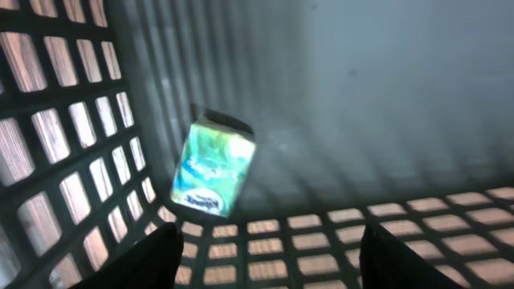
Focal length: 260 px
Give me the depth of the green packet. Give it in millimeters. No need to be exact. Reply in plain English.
205 millimetres, roughly.
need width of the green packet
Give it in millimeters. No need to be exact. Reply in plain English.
My estimate is 53 millimetres.
